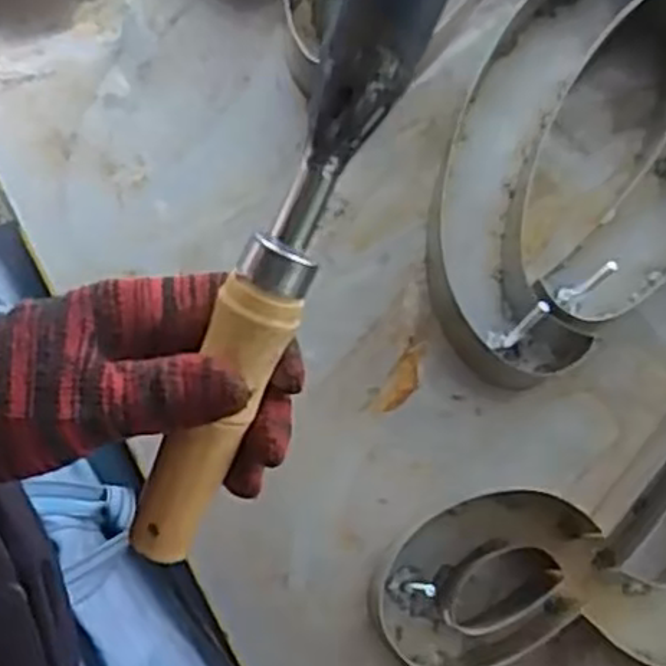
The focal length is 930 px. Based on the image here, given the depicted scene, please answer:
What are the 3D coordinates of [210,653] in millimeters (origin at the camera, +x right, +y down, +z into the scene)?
(-74, 193, 554)

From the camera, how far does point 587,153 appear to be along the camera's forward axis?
0.63 meters

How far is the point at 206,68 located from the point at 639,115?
297 mm

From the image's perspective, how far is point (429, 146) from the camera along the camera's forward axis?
0.63m

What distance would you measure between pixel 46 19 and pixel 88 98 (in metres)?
0.08

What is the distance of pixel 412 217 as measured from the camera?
0.61 meters

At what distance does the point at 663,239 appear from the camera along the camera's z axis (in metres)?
0.61

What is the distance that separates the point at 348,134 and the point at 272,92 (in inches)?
13.21

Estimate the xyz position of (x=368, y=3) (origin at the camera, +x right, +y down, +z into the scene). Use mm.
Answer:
(11, -104, 295)

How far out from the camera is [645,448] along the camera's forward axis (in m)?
0.58

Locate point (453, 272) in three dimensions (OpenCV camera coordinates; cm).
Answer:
(7.8, -3.9, 60.3)

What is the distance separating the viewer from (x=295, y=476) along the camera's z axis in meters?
0.57

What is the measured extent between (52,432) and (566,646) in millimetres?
362

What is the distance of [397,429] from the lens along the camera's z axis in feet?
1.90

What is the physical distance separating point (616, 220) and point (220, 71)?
28.3 centimetres

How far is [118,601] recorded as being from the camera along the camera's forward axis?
0.52 m

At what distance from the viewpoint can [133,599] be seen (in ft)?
1.76

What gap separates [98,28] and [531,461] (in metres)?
0.41
